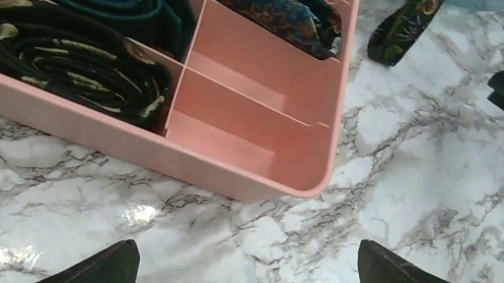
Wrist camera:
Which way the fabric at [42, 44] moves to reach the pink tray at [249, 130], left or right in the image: right.
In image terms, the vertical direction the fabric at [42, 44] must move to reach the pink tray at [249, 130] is down.
